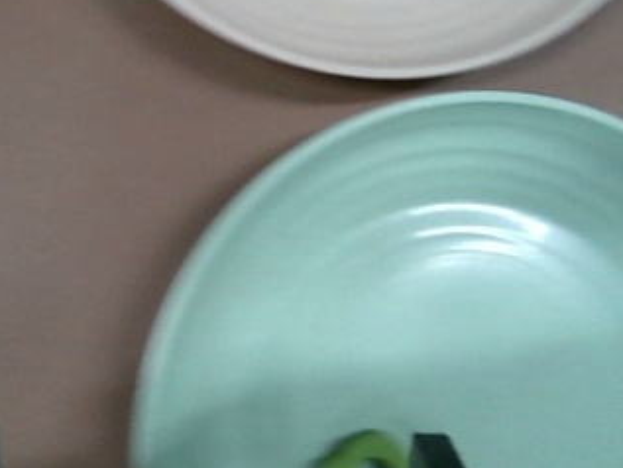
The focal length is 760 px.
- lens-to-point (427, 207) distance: 24 cm
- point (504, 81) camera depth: 25 cm
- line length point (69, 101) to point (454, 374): 14 cm
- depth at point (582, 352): 24 cm
